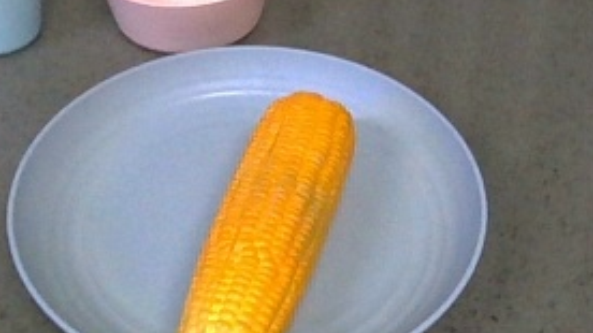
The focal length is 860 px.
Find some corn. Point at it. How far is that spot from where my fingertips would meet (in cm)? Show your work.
Where the fingertips would meet: at (310, 247), depth ≈ 10.0 cm
Corn: at (269, 233), depth ≈ 35.2 cm
Ahead = object depth − fingertip depth = 35.2 − 10.0 = 25.2 cm
Right of the fingertips ≈ 0.3 cm
Down from the fingertips ≈ 5.1 cm
Straight-line distance = √(ahead² + right² + down²) = √(25.2² + 0.3² + 5.1²) = 25.7 cm
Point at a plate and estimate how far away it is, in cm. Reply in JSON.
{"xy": [121, 183], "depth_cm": 43.6}
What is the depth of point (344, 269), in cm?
38.6
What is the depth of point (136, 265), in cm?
39.2
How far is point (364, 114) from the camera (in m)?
0.461
